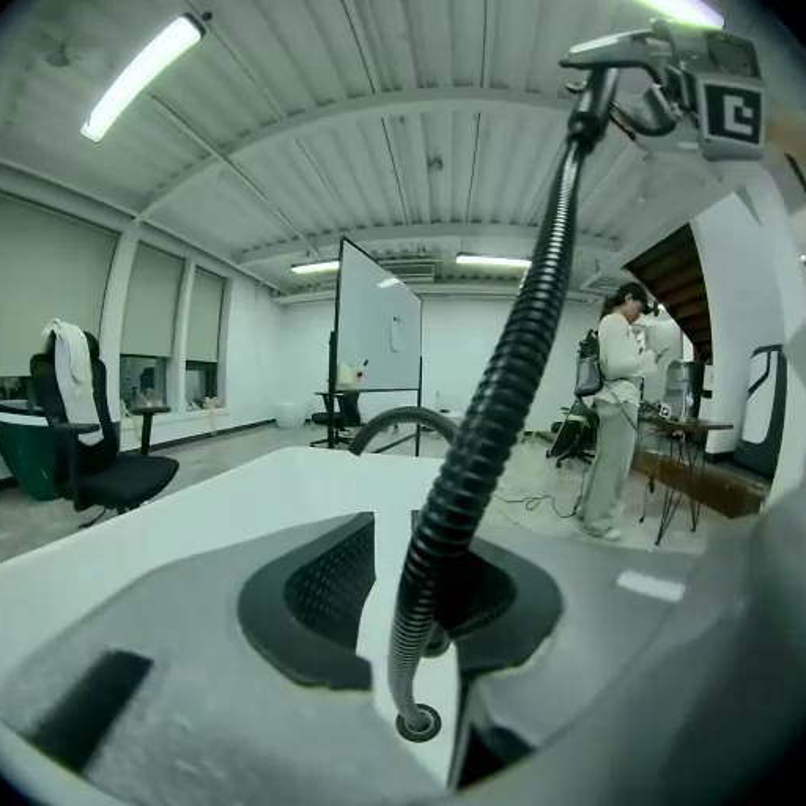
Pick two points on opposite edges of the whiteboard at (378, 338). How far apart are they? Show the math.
Physical size ≈ 88.3 cm
Opposite edges: (378, 265), (378, 391)
Size in the image = 391 − 265 = 126 px
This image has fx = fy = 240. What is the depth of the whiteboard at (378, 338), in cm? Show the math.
Distance = focal length × physical size ÷ size in the image = 240 × 88.3 ÷ 126 = 168.2 cm
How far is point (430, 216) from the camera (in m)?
2.439
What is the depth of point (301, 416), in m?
4.285
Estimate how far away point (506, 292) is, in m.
3.608
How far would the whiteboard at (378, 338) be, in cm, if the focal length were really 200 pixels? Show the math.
Distance = focal length × physical size ÷ size in the image = 200 × 88.3 ÷ 126 = 140.2 cm
